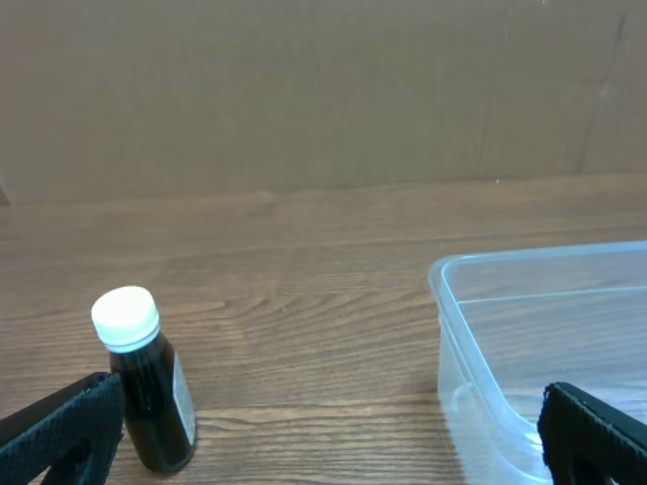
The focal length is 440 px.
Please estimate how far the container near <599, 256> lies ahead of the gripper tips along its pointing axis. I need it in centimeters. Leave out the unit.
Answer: 17.4
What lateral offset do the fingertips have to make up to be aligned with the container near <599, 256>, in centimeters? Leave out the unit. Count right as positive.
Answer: 17.1
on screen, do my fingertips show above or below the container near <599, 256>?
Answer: below
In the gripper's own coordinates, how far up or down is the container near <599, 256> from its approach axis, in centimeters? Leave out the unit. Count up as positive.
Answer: -5.7
